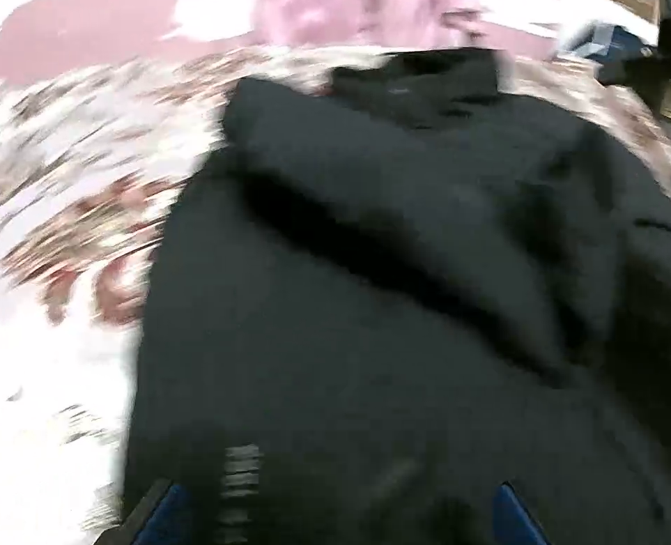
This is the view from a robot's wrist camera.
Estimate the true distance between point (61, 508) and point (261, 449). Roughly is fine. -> approx 10 centimeters
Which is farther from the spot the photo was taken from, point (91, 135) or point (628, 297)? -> Point (91, 135) is further.
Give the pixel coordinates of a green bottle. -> I don't see the green bottle anywhere in the frame.
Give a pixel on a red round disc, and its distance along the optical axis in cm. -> There isn't a red round disc in this view.
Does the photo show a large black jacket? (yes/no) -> Yes
